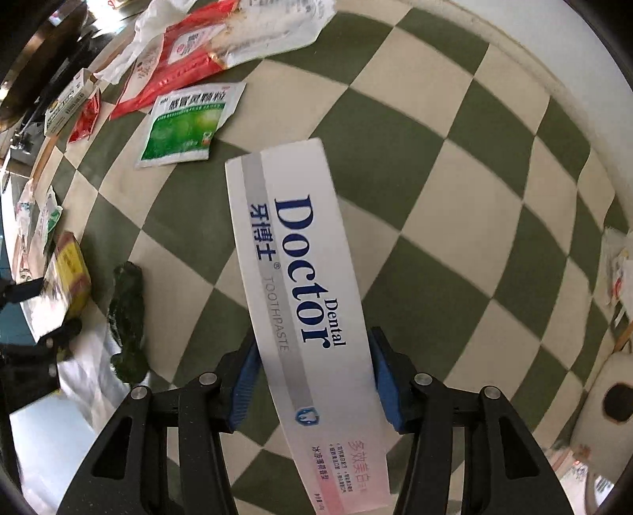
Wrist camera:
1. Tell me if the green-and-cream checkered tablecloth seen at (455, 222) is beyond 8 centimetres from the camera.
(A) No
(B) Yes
B
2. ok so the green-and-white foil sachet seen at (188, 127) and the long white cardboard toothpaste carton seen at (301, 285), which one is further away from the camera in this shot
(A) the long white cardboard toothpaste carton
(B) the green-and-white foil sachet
B
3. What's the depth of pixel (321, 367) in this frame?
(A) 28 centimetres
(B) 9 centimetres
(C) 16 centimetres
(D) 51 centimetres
B
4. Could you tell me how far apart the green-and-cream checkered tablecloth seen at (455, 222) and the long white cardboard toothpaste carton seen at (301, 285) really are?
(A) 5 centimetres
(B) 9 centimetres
B
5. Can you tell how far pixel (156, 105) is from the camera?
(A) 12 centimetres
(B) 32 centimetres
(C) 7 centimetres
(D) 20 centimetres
A
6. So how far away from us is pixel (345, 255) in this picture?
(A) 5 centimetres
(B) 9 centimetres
B
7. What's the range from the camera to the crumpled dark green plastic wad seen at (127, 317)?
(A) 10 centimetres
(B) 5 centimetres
A
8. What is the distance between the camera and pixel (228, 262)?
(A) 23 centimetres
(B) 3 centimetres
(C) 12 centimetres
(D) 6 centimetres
C
